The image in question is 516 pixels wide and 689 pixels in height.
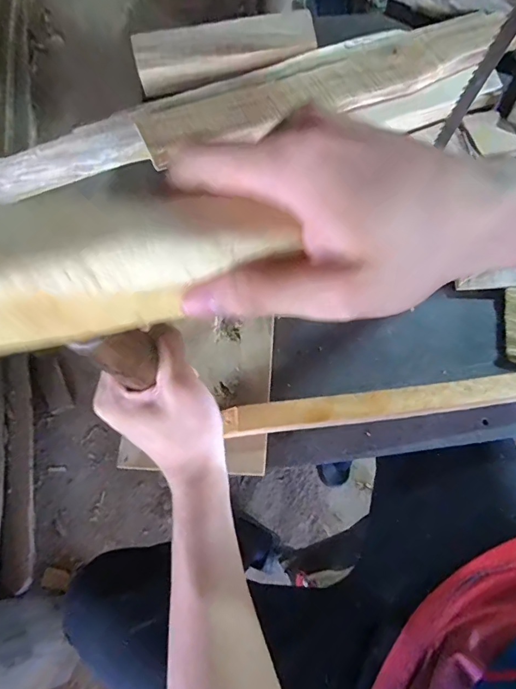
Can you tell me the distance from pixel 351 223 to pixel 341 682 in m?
0.442

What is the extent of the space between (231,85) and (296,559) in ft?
2.260

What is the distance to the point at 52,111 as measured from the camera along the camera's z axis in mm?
1513

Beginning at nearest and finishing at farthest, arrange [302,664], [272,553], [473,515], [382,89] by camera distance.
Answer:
[302,664] < [473,515] < [382,89] < [272,553]

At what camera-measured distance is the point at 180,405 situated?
284 millimetres

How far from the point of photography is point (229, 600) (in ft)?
0.940

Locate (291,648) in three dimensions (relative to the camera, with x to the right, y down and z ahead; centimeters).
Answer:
(3.4, 30.5, 42.3)

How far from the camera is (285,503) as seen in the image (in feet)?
3.588

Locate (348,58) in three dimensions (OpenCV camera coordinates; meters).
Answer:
(0.117, -0.364, 0.555)

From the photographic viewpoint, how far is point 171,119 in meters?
0.515

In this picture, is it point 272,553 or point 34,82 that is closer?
point 272,553

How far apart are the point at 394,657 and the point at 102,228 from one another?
41.6 cm

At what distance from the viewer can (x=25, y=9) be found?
154.4 centimetres

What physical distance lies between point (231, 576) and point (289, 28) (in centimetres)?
64.9

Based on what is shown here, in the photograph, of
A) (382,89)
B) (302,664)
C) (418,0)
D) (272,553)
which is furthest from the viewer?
(272,553)

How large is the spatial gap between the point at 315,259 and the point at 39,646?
113.2 cm

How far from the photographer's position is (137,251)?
0.160 metres

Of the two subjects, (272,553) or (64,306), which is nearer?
(64,306)

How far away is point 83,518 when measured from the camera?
43.08 inches

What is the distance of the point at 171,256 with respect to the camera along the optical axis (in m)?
0.164

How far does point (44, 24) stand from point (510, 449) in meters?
1.999

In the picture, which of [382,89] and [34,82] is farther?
[34,82]

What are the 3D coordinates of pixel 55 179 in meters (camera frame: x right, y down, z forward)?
(-0.249, -0.202, 0.547)
